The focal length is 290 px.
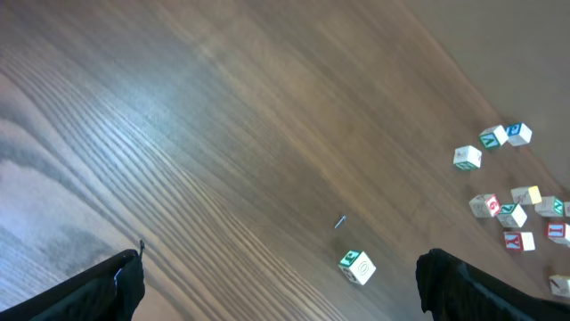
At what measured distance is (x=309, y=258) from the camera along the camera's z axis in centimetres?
37.3

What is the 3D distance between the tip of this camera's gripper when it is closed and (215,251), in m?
0.260

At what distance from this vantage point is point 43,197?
284mm

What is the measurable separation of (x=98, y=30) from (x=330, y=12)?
13.11 inches

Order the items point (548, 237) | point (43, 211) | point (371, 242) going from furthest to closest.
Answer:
point (548, 237) > point (371, 242) > point (43, 211)

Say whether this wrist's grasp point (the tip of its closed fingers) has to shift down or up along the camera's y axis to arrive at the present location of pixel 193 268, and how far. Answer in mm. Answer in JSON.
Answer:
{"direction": "down", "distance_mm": 86}

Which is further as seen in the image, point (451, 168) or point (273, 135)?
point (451, 168)

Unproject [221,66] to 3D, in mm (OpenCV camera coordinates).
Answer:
(-84, -125, 380)

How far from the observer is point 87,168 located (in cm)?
30.2

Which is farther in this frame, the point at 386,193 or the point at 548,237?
the point at 548,237

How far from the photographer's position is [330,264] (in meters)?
0.383

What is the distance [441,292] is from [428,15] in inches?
23.15

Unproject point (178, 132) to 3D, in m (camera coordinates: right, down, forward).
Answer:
(-0.127, -0.035, 0.344)

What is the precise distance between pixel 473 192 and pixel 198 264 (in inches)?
18.66

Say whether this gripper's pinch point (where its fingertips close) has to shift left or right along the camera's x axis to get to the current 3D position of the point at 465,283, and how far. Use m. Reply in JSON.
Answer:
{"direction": "right", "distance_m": 0.047}

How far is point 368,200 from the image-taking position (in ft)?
1.392

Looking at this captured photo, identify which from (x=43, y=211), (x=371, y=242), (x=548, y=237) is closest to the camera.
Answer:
(x=43, y=211)

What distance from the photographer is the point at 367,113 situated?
1.491 ft

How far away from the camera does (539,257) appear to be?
54.1cm

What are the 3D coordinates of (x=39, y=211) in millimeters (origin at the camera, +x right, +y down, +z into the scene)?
(-242, 49, 281)

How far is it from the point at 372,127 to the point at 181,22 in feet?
1.019

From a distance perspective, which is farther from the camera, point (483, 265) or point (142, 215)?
point (483, 265)

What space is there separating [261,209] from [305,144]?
109 millimetres

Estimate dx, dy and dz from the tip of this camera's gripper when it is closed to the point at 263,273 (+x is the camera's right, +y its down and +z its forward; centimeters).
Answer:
(-2.6, 10.1, 25.3)

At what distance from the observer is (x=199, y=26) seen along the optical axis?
0.380 m

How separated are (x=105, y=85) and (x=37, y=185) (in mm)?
124

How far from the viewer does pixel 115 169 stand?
31.1 centimetres
